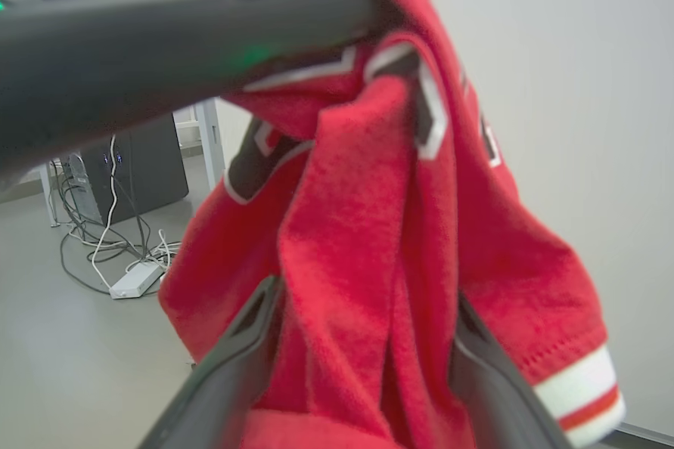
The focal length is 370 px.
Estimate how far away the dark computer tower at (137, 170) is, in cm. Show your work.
Physical size ~ 55.0 cm
Edges: (72, 193), (180, 155)
Size in the image = sqrt((180 - 72)**2 + (193 - 155)**2) = 114 px
Distance from the camera = focal length * physical size / size in the image = 370 * 55.0 / 114 = 178.5 cm
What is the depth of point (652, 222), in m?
0.47
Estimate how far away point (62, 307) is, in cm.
107.2
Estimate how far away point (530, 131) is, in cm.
48.6
